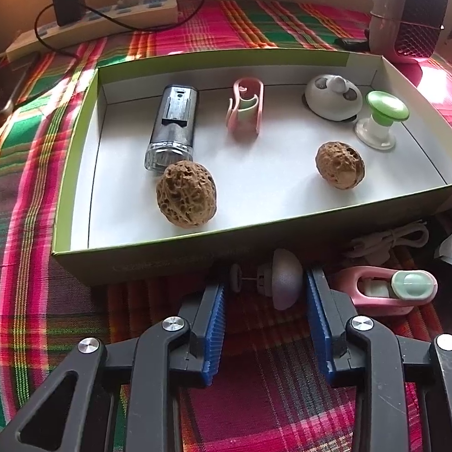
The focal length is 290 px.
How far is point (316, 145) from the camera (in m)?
0.19
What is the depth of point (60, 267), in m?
0.12
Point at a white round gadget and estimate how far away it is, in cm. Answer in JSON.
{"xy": [333, 97], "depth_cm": 19.9}
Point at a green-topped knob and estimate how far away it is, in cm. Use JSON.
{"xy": [381, 118], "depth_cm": 18.0}
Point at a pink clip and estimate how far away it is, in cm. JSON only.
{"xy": [245, 106], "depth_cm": 18.6}
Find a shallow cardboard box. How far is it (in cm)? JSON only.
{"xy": [265, 243], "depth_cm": 11.9}
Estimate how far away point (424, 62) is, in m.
0.35
